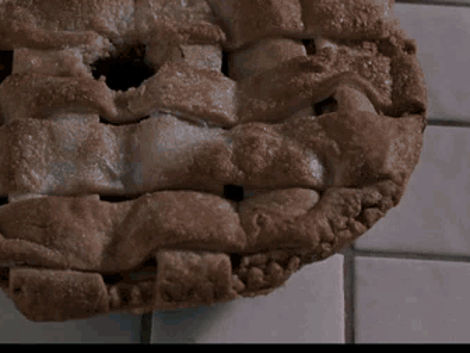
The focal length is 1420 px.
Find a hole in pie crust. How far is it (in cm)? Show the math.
Pixel: (123, 69)
Edge pixels: (93, 76), (148, 65)
Apparent span = sqrt((148 - 93)^2 + (76 - 65)^2) = 56 px
Actual span: about 2.6 cm
Depth = focal length * actual span / apparent span = 1420 * 2.6 / 56 = 65.9 cm
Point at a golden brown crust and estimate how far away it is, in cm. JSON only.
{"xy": [164, 130], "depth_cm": 60.5}
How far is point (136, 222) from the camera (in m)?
0.587
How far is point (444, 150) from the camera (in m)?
0.730
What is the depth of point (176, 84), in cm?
61.8
